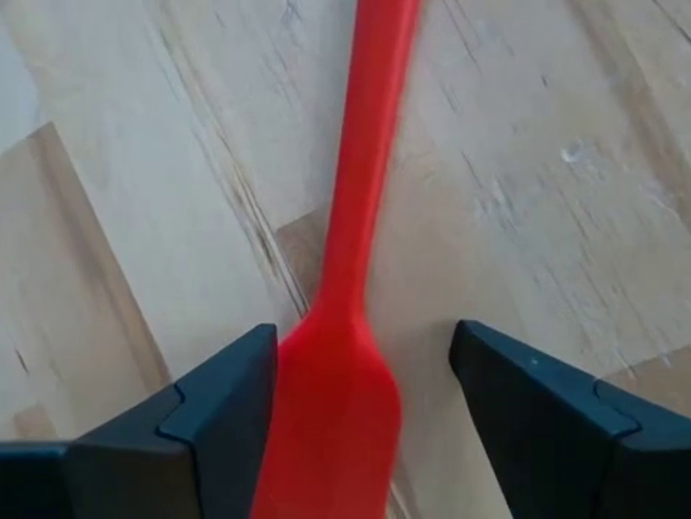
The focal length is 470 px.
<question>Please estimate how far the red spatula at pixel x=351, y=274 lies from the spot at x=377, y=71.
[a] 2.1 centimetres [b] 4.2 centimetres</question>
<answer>[b]</answer>
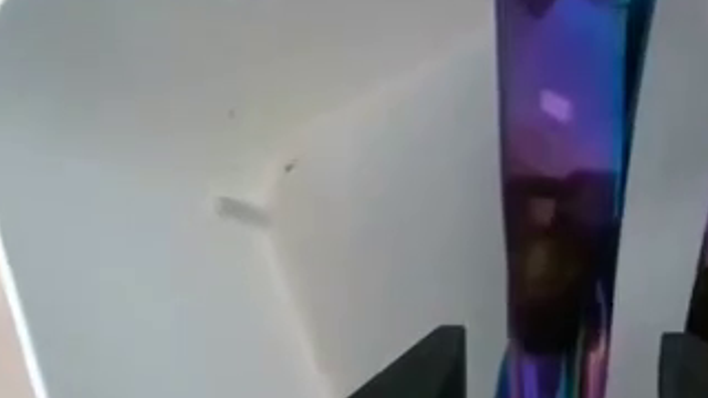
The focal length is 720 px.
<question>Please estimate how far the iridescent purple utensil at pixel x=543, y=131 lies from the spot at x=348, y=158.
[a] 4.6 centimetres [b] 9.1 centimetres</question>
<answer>[b]</answer>
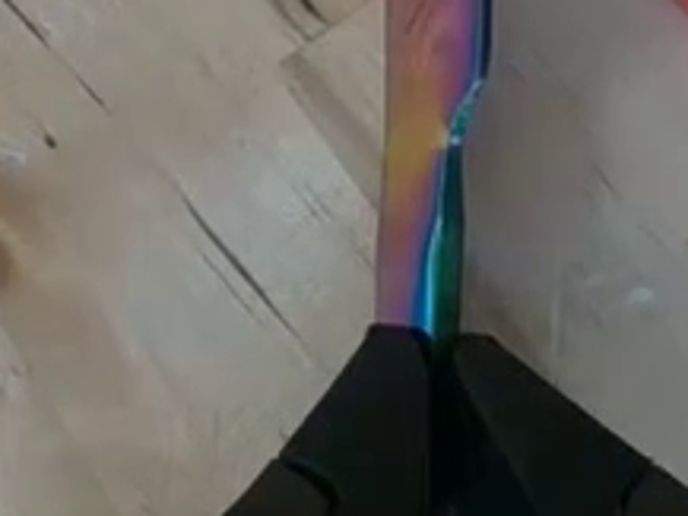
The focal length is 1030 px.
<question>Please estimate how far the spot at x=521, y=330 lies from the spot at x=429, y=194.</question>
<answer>2.2 centimetres</answer>
